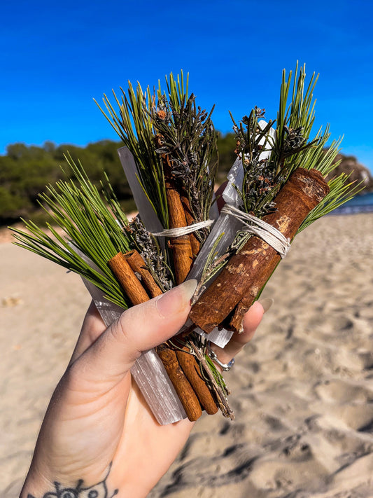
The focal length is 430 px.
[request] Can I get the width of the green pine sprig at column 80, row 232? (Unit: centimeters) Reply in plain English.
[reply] Close to 4.5 cm.
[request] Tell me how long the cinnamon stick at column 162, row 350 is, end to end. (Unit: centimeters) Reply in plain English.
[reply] Looks like 8.9 cm.
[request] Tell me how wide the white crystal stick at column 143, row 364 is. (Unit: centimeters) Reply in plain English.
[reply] My estimate is 1.5 cm.
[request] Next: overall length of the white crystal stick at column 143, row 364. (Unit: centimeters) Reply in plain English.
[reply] Roughly 10.5 cm at its longest.
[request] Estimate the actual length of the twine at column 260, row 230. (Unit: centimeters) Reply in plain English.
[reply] Estimated 3.4 cm.
